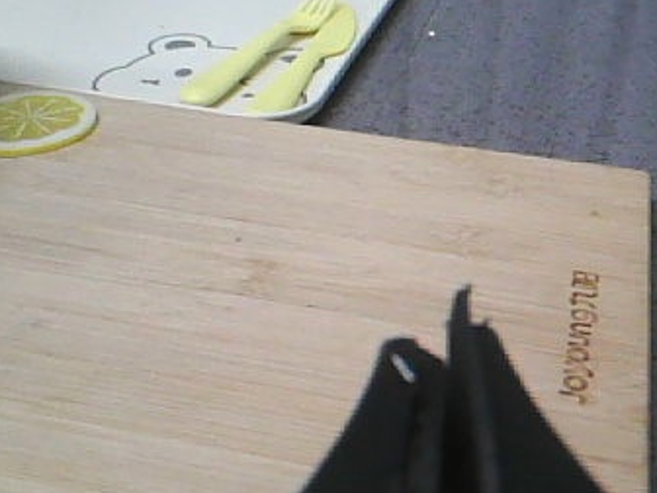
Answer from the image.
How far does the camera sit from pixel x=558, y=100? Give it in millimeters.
518 mm.
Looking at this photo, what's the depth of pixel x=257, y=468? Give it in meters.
0.290 m.
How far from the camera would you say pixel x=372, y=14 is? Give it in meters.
0.588 m.
